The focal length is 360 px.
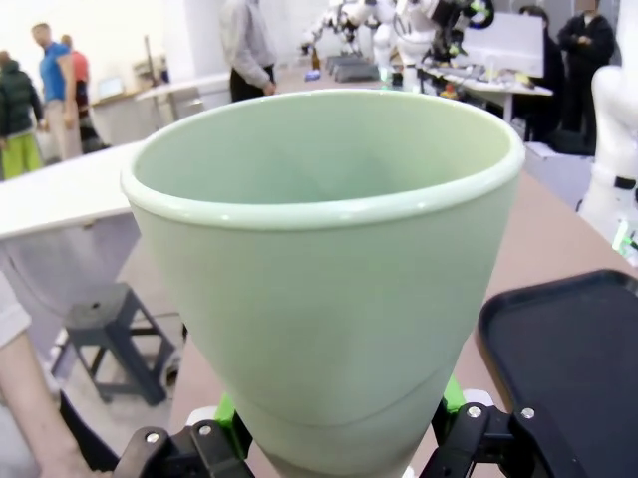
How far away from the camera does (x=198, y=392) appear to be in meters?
0.305

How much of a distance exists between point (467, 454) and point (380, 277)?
6.1 centimetres

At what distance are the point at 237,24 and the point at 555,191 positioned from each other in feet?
6.826

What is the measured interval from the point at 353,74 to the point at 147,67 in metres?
3.158

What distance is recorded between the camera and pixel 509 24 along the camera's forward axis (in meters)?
1.565

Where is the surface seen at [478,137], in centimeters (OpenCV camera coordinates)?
(3.6, -2.4, 7.5)

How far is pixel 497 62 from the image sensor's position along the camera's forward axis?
1.753 meters

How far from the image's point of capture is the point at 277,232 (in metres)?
0.044

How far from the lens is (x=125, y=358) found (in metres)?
1.126

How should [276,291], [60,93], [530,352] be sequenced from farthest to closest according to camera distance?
[60,93] → [530,352] → [276,291]

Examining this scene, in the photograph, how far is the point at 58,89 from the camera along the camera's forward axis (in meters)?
2.021

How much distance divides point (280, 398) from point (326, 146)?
7.3 cm

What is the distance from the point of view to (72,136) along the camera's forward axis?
224.8 centimetres

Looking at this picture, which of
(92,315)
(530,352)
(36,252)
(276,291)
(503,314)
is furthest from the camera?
(36,252)

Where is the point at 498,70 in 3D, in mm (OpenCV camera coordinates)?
(1066, -1033, 1786)

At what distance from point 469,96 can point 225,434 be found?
2345mm

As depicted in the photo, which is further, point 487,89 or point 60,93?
point 60,93

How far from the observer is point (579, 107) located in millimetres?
2324

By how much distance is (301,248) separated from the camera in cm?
4.5

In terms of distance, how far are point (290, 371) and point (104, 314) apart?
4.251 ft

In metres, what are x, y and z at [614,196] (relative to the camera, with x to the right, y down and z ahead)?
(0.592, -0.097, 0.548)

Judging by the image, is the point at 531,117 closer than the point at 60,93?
No

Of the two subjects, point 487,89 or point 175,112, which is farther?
point 175,112
